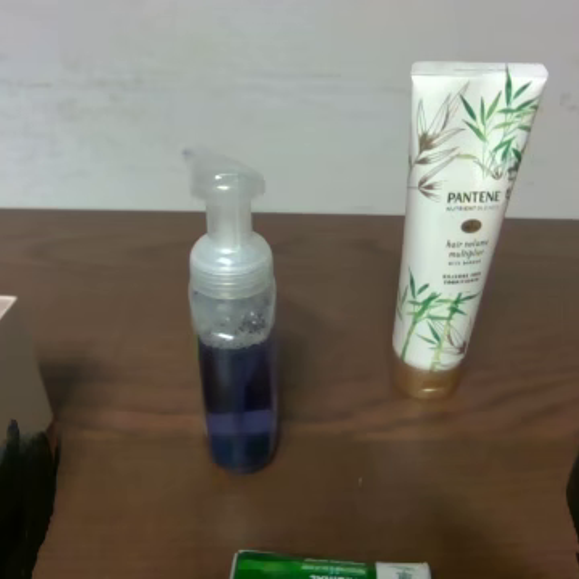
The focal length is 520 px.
Right now, the bottle @ <230, 254> is sixteen centimetres from the gripper tips.
